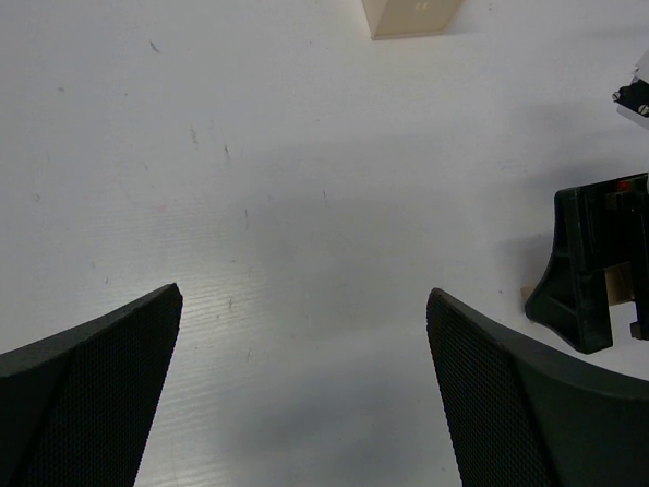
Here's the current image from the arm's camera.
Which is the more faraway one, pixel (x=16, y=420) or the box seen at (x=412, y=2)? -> the box seen at (x=412, y=2)
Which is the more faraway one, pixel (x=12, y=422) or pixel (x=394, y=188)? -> pixel (x=394, y=188)
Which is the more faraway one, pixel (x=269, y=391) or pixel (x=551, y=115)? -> pixel (x=551, y=115)
